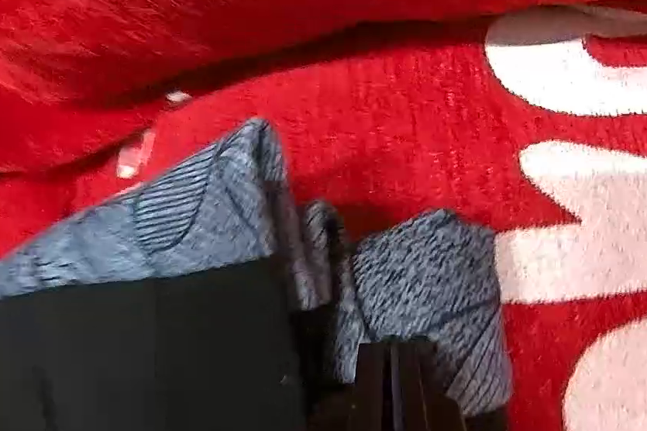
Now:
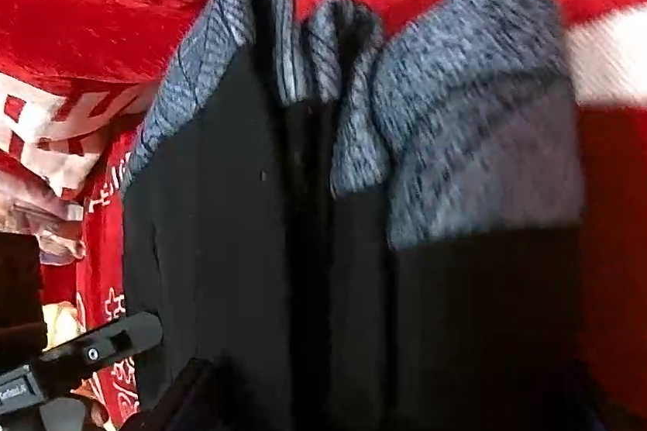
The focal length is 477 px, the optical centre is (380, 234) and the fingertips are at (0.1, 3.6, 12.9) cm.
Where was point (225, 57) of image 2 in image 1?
[237, 257]
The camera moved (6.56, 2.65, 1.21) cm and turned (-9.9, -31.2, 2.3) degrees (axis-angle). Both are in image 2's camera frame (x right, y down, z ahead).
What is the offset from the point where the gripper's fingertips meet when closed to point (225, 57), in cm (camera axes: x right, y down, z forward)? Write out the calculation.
Same point in image 1: (237, 257)
Lens distortion: large, but it has little effect on this depth
Without the rotation = (237, 257) rotated by (9.9, 31.2, -2.3) degrees = (503, 173)
Shift in x = 503 - 225 = 278 px
Pixels from centre = 503 - 380 = 123 px
Depth = (focal length * move right - pixels from centre * move ahead) / shift = (477 * 6.56 - 123 * 1.21) / 278 = (3129.12 - 148.83) / 278 = 2980.29 / 278 = 10.7 cm
Right of the camera ≈ -3.8 cm
Down from the camera ≈ -4.3 cm
Offset = (right, down, depth) - fingertips = (-3.8, -4.3, 10.7) - (0.1, 3.6, 12.9) = (-3.9, -7.9, -2.2) cm
If I closed now, would that point be between the fingertips? no
